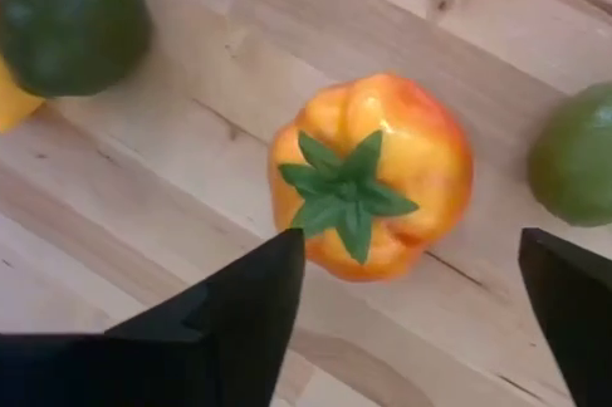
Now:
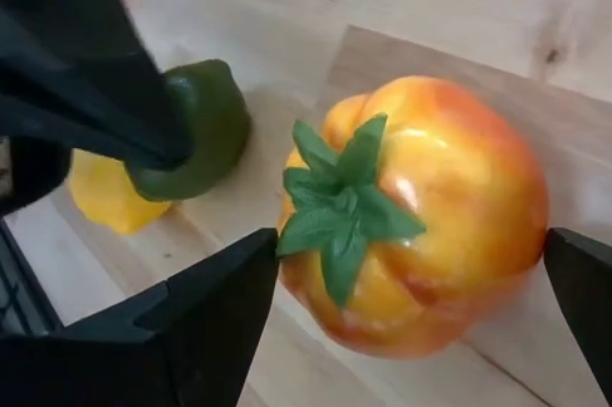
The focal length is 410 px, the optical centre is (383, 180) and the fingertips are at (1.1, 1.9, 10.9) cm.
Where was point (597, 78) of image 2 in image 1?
[473, 27]
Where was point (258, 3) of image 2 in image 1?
out of view
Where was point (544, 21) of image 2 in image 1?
out of view
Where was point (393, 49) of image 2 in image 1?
out of view
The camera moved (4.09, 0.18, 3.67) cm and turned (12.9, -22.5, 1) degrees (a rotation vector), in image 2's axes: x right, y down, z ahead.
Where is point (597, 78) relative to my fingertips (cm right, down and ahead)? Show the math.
Match in image 1: (473, 27)
Lens distortion: small
With the camera's turn undone = (473, 27) rotated by (-12.9, 22.5, -1) degrees = (654, 106)
Disparity in x = 654 - 597 = 57 px
Pixels from centre = 654 - 383 = 271 px
Depth = (focal length * move right - pixels from centre * move ahead) / disparity = (410 * 4.09 - 271 * 3.67) / 57 = (1676.9 - 994.57) / 57 = 682.33 / 57 = 12.0 cm
Right of the camera = (x - centre x) * depth / focal length = (597 - 383) * 12.0 / 410 = 6.3 cm
Down from the camera = (y - centre y) * depth / focal length = (78 - 180) * 12.0 / 410 = -3.0 cm
Offset = (right, down, depth) - fingertips = (6.3, -3.0, 12.0) - (1.1, 1.9, 10.9) = (5.2, -4.9, 1.1) cm
Between the fingers? no
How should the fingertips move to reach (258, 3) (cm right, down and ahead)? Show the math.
Match in image 1: out of view, so can't triangulate
Estimated depth: about 22.6 cm
Right of the camera: about -7.0 cm
Down from the camera: about -9.9 cm
Offset = (right, down, depth) - fingertips = (-7.0, -9.9, 22.6) - (1.1, 1.9, 10.9) = (-8.1, -11.8, 11.7) cm
Between the fingers? no
